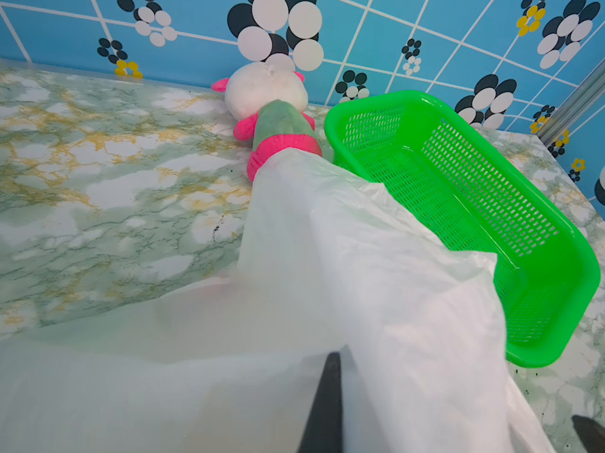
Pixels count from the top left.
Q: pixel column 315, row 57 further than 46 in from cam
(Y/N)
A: N
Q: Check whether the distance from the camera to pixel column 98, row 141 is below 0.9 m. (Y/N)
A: Y
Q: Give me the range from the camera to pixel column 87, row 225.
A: 364 mm
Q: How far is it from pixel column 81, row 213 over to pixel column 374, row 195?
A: 355 mm
